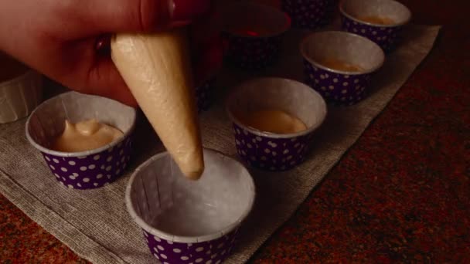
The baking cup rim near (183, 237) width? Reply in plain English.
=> Around 67 mm, I'd say.
